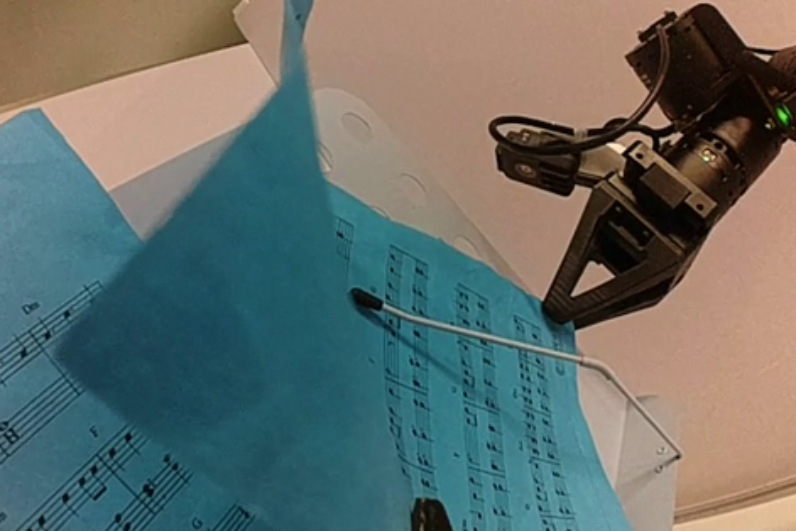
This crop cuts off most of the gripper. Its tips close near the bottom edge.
Q1. Horizontal alignment with the sheet at pixel <46, 525> requires moving which way, left or right?
A1. Left

Q2. How much higher or lower than the tool line is the sheet at pixel <46, 525>, as seen by the wrist camera?
A2. Down 2.3cm

